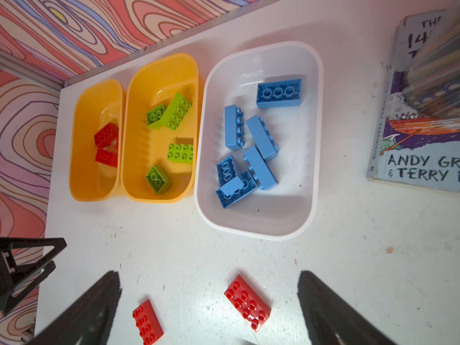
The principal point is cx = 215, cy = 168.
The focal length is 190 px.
**Work out the vector from the gripper's fingertips to the book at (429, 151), giving x, y, z in centimetres along the camera axes x right, y up, z forward.**
(25.0, 7.2, 12.2)

